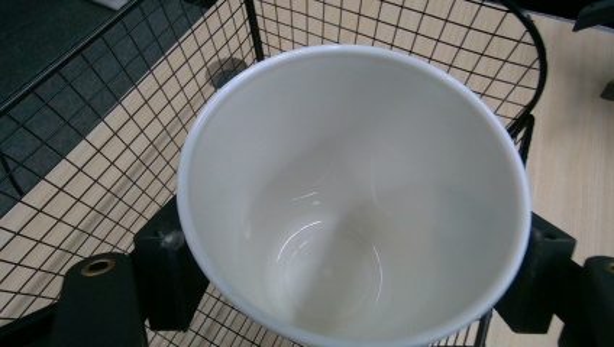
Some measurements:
does the spot at (23, 138) sit further than 76 cm away from the lens
Yes or no?
Answer:
yes
Which is further into the scene, the spot at (167, 317) or the cup at (351, 195)?
Answer:
the cup at (351, 195)
Check whether the spot at (474, 260) lies at a greater depth than the spot at (409, 204). Yes or no?
Answer:
no
Work out how far the spot at (384, 171) is from the camera's viewpoint.
Answer:
9.5 cm
Could you estimate how far the spot at (89, 182) is from the camera?
Answer:
29.4 cm
